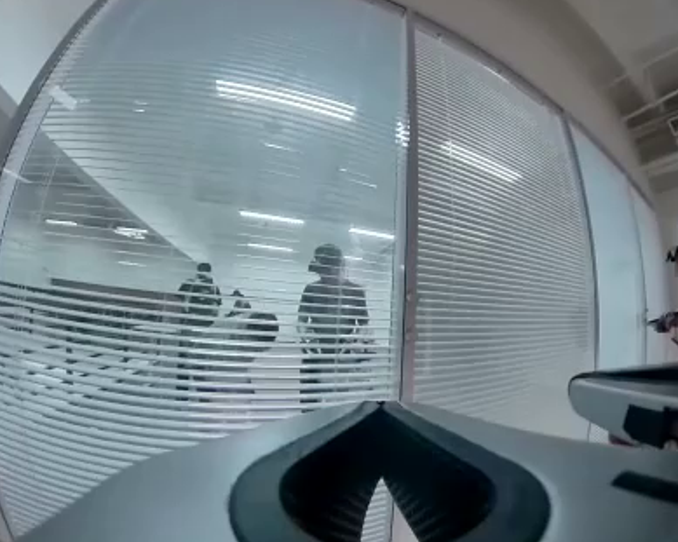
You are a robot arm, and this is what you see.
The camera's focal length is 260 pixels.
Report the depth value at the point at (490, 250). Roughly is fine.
71 cm

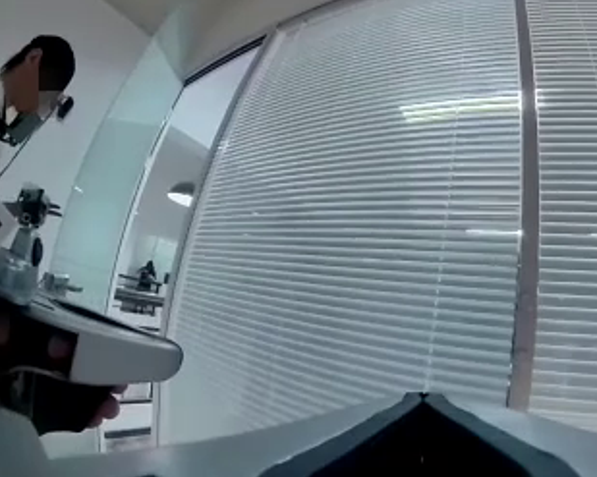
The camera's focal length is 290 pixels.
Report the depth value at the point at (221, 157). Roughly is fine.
78 cm

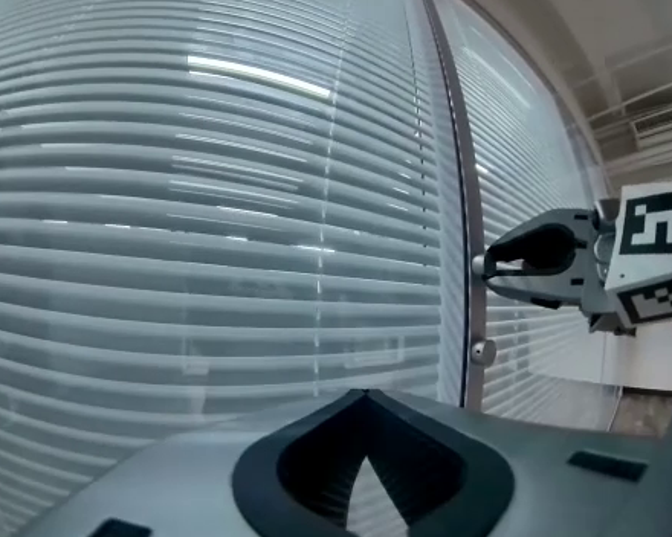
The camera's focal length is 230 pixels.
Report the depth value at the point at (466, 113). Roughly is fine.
27 cm

